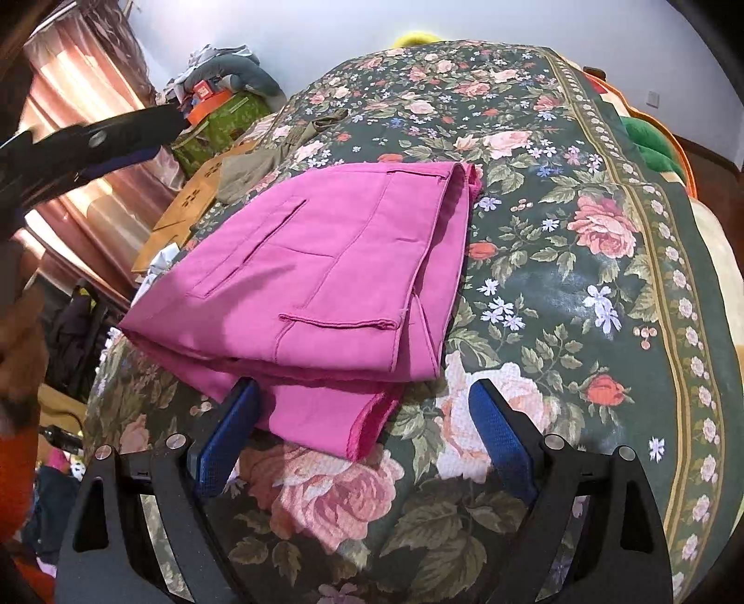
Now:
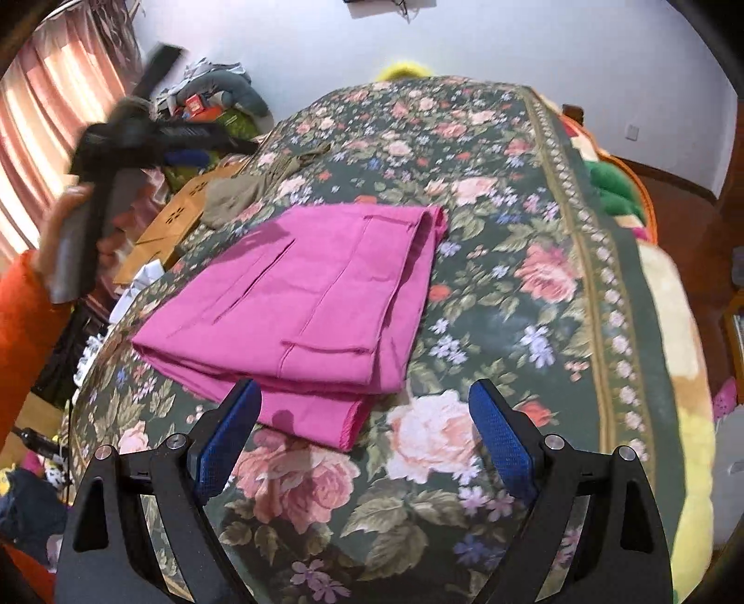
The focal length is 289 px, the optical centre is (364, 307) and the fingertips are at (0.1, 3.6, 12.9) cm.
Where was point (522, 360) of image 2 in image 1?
[586, 325]
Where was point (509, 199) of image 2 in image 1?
[548, 151]
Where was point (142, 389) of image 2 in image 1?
[144, 377]
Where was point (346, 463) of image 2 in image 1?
[387, 462]
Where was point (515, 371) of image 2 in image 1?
[580, 339]
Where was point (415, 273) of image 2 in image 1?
[448, 234]
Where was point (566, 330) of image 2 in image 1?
[631, 289]
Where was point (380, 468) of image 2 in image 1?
[429, 465]
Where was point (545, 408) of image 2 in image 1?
[617, 382]
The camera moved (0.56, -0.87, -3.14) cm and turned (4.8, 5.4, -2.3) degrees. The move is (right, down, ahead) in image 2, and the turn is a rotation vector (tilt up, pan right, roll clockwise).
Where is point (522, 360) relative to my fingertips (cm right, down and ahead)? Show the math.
Match in image 1: (586, 325)
Lens distortion: too large to triangulate
Estimated depth ≈ 15.5 cm
Right of the camera ≈ 9.7 cm
Down from the camera ≈ 3.2 cm
From the fingertips = (right, down, depth) - fingertips = (9.7, 3.2, 15.5) - (0.1, 3.6, 12.9) = (9.6, -0.4, 2.6) cm
If I closed now, would that point be between the fingertips? no
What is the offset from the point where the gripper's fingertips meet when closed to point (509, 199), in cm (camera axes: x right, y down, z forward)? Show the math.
Match in image 1: (548, 151)
Lens distortion: too large to triangulate
Estimated depth ≈ 25.2 cm
Right of the camera ≈ 14.9 cm
Down from the camera ≈ -11.1 cm
From the fingertips = (right, down, depth) - fingertips = (14.9, -11.1, 25.2) - (0.1, 3.6, 12.9) = (14.8, -14.7, 12.3) cm
If I closed now, would that point be between the fingertips? no
